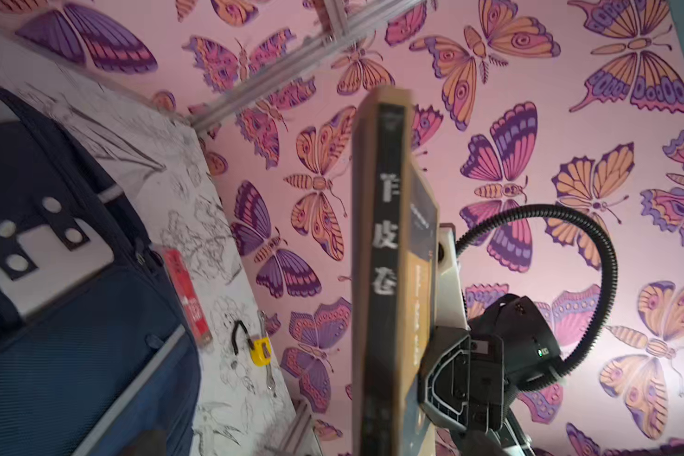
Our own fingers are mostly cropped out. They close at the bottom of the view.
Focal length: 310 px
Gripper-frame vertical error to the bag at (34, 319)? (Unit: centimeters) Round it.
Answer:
For the arm to point straight at the bag at (34, 319), its up/down shift in the tool frame is 7cm down.
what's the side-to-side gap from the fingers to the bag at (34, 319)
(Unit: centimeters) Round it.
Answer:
Taken left-right from the claw, the bag is located 24cm to the left.
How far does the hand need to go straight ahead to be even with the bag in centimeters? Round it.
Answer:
Ignoring sideways offset, the bag is ahead of the fingertips along the gripper's axis by 16cm.
